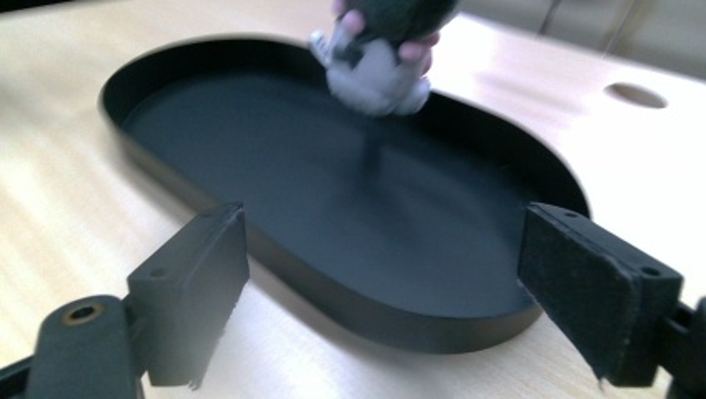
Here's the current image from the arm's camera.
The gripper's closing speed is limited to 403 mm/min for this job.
How far does the blurred plush located at (x=378, y=57) lie from the point of view of this shot? Report lengths in centimetres. Round it.
18
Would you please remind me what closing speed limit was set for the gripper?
The gripper's closing speed limit is 403 mm/min.
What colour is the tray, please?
Black or very dark grey
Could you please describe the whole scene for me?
A shallow tray with rounded ends rests on a light wood-look surface, with a blurry, soft-looking object at its far edge. Two gripper jaws reach in from the left and right sides of the view.
Which of the point at (x=561, y=320) and the point at (x=613, y=67) is at the greater distance from the camera?
point at (x=613, y=67)
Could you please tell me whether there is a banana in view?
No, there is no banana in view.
